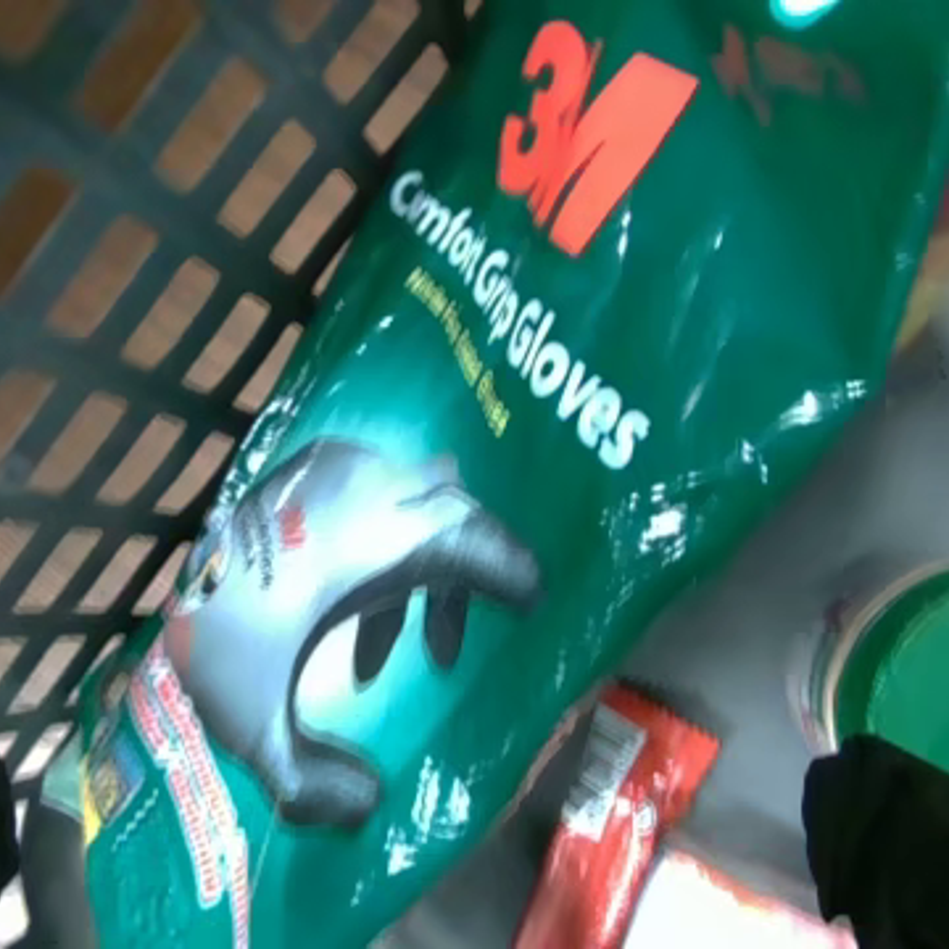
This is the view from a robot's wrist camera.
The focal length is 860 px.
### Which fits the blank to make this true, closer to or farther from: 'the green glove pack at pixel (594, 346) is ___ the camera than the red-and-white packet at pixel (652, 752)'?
closer to

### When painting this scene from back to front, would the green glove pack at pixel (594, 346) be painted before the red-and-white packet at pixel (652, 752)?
no

